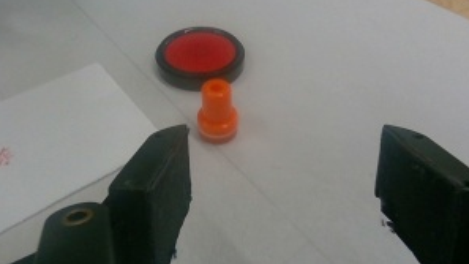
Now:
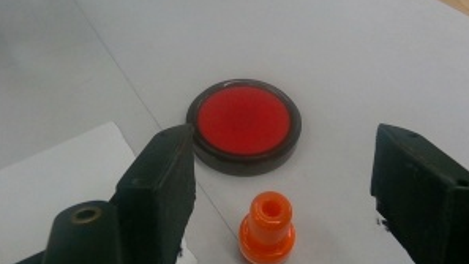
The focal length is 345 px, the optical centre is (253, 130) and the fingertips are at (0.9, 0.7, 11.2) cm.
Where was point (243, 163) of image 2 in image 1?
[200, 78]
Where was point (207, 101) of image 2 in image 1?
[172, 43]
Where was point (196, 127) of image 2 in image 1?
[163, 58]
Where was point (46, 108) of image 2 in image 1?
[42, 57]
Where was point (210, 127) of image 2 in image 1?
[175, 58]
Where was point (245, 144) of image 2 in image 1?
[202, 67]
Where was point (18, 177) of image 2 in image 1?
[26, 102]
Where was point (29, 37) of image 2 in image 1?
[20, 10]
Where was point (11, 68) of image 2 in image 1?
[9, 32]
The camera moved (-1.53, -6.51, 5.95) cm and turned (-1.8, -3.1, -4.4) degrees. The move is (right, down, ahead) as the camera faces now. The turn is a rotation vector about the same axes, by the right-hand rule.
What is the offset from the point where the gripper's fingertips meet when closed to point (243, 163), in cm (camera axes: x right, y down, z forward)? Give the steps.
In image 1: (200, 78)
Lens distortion: small
Corrected for the turn = (200, 78) rotated by (1.8, 3.1, 4.4) degrees = (223, 64)
Shift in y = 64 - 163 = -99 px
Pixels from centre = 64 - 130 = -66 px
Depth = (focal length × move down - pixels from centre × move ahead) / shift = (345 × (-6.51) - (-66) × 5.95) / (-99) = (-2245.95 - (-392.7)) / (-99) = -1853.25 / (-99) = 18.7 cm
Right of the camera = (x - centre x) × depth / focal length = (243 - 253) × 18.7 / 345 = -0.5 cm
Down from the camera = (y - centre y) × depth / focal length = (163 - 130) × 18.7 / 345 = 1.8 cm
From the fingertips = (right, down, depth) - fingertips = (-0.5, 1.8, 18.7) - (0.9, 0.7, 11.2) = (-1.4, 1.1, 7.5) cm
Would closing now pinch that exact spot? no
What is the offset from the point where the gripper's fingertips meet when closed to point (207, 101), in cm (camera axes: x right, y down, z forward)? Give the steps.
In image 1: (172, 43)
Lens distortion: small
Corrected for the turn = (172, 43) rotated by (1.8, 3.1, 4.4) degrees = (198, 27)
Shift in y = 27 - 101 = -74 px
Pixels from centre = 27 - 130 = -103 px
Depth = (focal length × move down - pixels from centre × move ahead) / shift = (345 × (-6.51) - (-103) × 5.95) / (-74) = (-2245.95 - (-612.85)) / (-74) = -1633.1 / (-74) = 22.1 cm
Right of the camera = (x - centre x) × depth / focal length = (207 - 253) × 22.1 / 345 = -2.9 cm
Down from the camera = (y - centre y) × depth / focal length = (101 - 130) × 22.1 / 345 = -1.9 cm
From the fingertips = (right, down, depth) - fingertips = (-2.9, -1.9, 22.1) - (0.9, 0.7, 11.2) = (-3.8, -2.6, 10.9) cm
Would closing now pinch that exact spot? no
